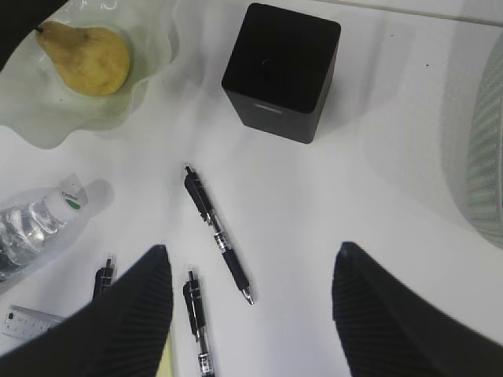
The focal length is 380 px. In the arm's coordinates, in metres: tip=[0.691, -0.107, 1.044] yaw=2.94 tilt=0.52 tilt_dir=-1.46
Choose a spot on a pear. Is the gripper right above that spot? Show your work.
Pear: at (89, 56)
Going straight down, the gripper lands at: (290, 216)
Offset right in the picture ≈ -0.185 m
Offset up in the picture ≈ 0.153 m
Picture right, in the arm's axes = (cos(yaw), sin(yaw)) = (cos(2.94), sin(2.94)) = (-0.980, 0.200)
Picture up, in the arm's axes = (-sin(yaw), cos(yaw)) = (-0.200, -0.980)
Move = offset right × picture right + offset up × picture up = -0.185 × (-0.980, 0.200) + 0.153 × (-0.200, -0.980) = (0.151, -0.187) m
Goal = tip + move = (0.691, -0.107) + (0.151, -0.187) = (0.842, -0.294) m
Length of the move = √(0.151² + (-0.187)²) = 0.240 m
Lined up (within 0.02 m)? 0.240 ≥ 0.02, so no
